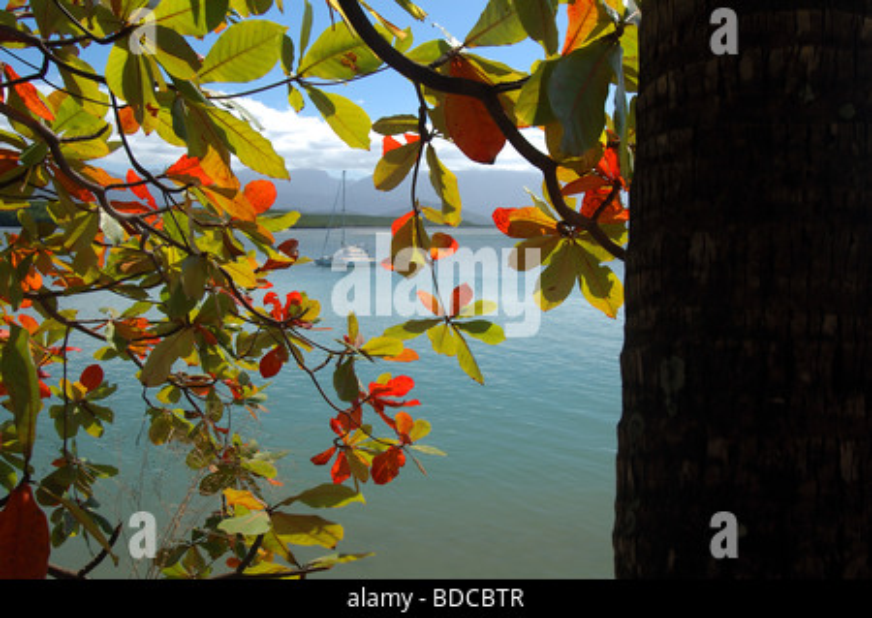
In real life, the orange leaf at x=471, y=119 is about 0.19 metres long.
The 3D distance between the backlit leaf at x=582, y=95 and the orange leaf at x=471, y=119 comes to 0.22 metres.
